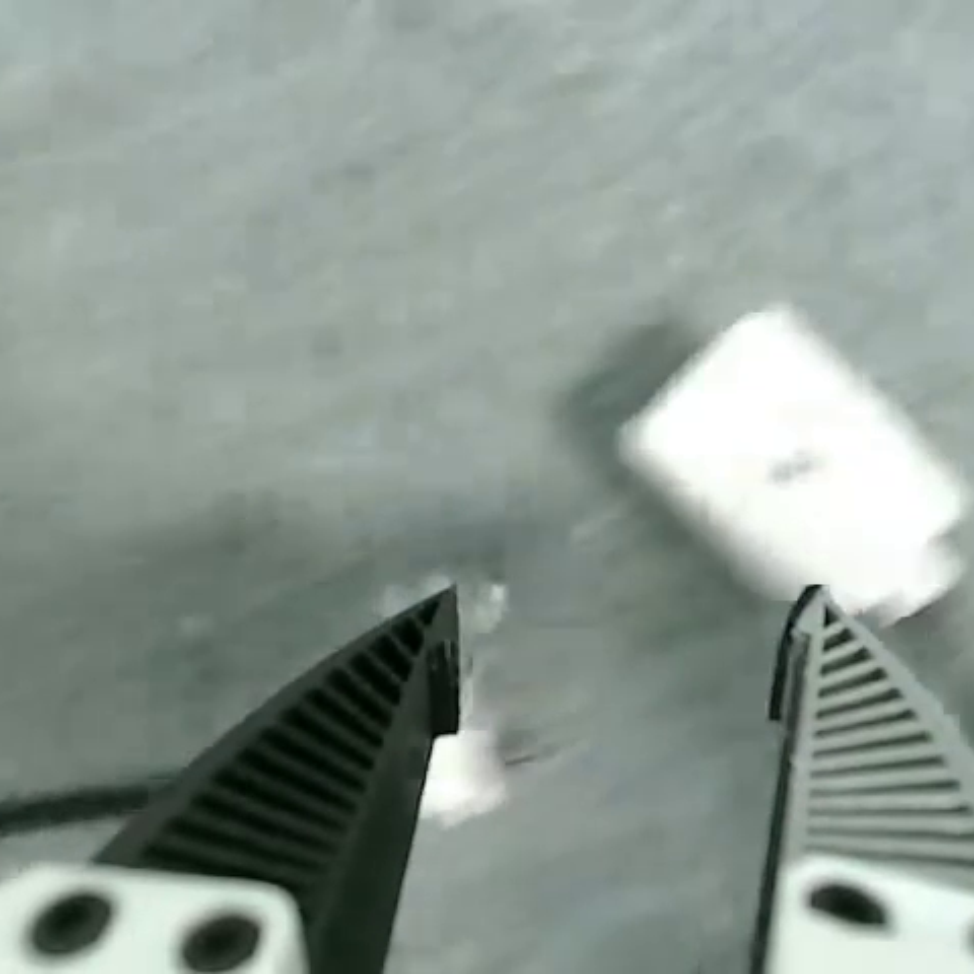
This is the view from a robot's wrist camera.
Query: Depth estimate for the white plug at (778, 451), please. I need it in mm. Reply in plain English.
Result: The z-distance from the camera to the white plug at (778, 451) is 165mm.
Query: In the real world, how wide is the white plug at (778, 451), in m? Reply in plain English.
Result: The white plug at (778, 451) is approximately 0.041m in width.
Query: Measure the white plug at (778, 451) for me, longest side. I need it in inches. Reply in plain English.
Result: Along its longest axis, the white plug at (778, 451) measures 2.4in.
